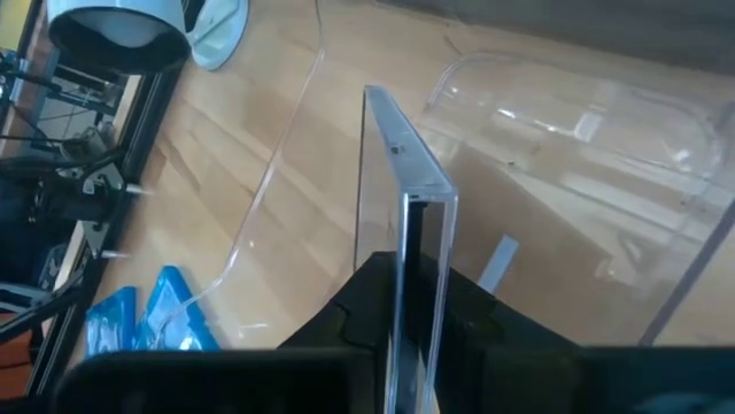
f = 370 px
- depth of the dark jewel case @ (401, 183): 80 millimeters
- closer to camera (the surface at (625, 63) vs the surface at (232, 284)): The surface at (625, 63)
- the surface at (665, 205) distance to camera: 157 millimeters
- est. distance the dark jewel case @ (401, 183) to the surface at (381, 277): 21 millimeters
